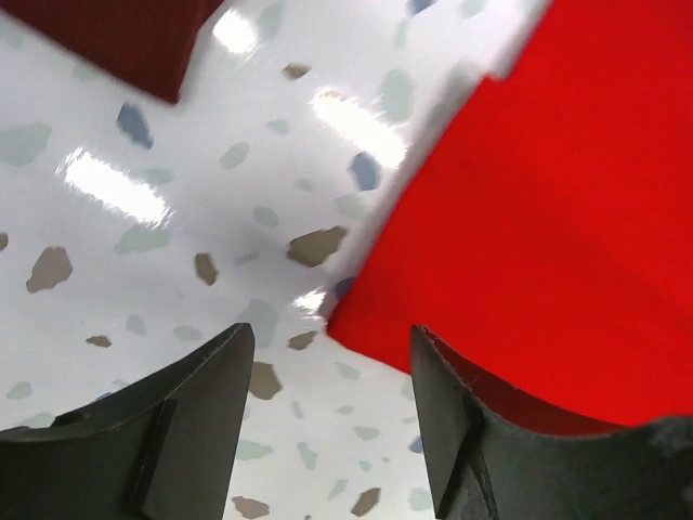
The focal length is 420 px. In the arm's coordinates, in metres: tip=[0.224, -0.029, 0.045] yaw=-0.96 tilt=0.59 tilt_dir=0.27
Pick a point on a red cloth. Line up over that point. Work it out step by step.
Red cloth: at (537, 241)
Spot straight below the gripper: (314, 295)
Gap right in the picture ≈ 0.107 m
Gap up in the picture ≈ 0.019 m
Picture right, in the arm's axes = (cos(yaw), sin(yaw)) = (cos(-0.96), sin(-0.96)) = (0.574, -0.819)
Picture up, in the arm's axes = (-sin(yaw), cos(yaw)) = (0.819, 0.574)
Move = gap right × picture right + gap up × picture up = 0.107 × (0.574, -0.819) + 0.019 × (0.819, 0.574) = (0.077, -0.077) m
New position = tip + move = (0.224, -0.029) + (0.077, -0.077) = (0.301, -0.106) m
Distance to move = √(0.077² + (-0.077)²) = 0.109 m
Lined up before the move (within 0.02 m)? 0.109 ≥ 0.02, so no
